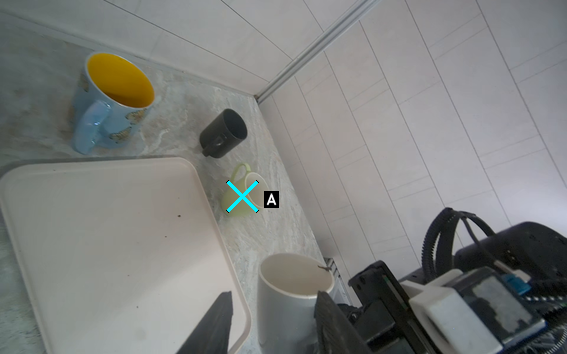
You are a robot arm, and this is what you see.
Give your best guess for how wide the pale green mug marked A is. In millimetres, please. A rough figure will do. around 102 mm
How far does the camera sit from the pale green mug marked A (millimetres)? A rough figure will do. around 432 mm
